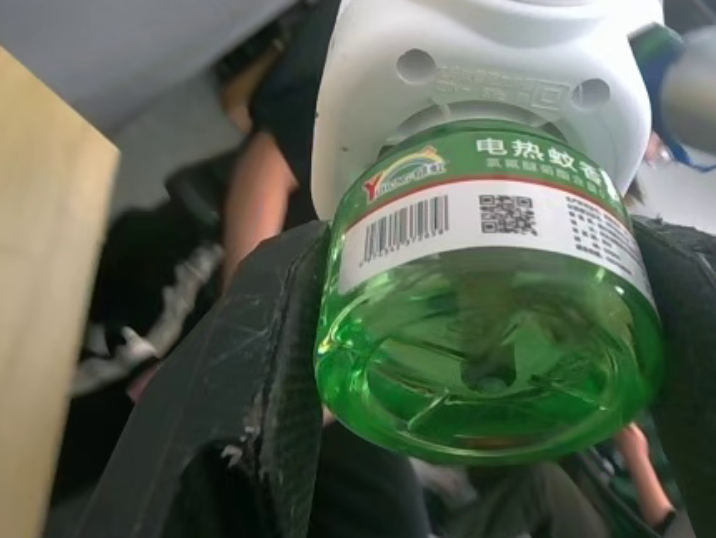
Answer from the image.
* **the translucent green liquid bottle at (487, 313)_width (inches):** 1.5
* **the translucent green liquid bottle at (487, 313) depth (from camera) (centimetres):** 7.4
